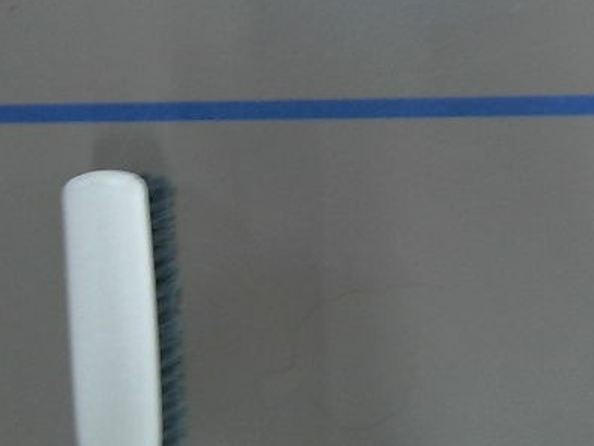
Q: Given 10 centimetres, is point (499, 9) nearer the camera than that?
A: no
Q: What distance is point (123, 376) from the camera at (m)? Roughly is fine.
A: I'd estimate 0.33 metres.
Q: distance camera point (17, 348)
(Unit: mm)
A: 364 millimetres from the camera.
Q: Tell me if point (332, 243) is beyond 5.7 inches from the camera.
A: yes
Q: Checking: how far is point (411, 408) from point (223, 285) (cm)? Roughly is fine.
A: Around 11 centimetres.
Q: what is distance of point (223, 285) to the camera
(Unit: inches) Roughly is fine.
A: Point (223, 285) sits about 14 inches away.
